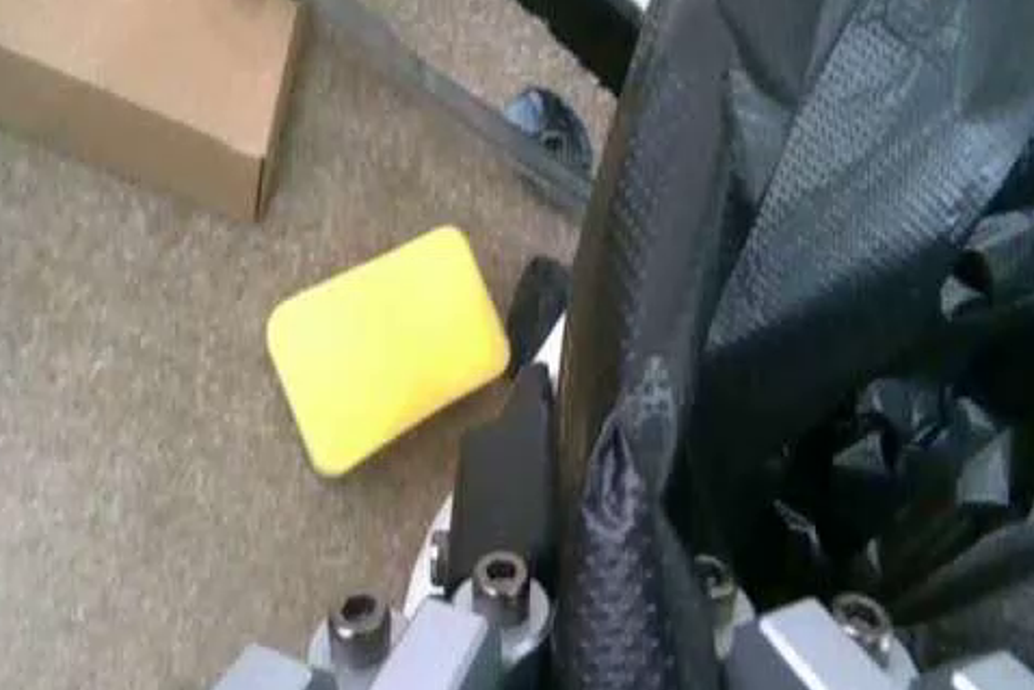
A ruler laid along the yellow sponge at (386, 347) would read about 4.5 inches.
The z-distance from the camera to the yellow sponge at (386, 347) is 14.0 inches.
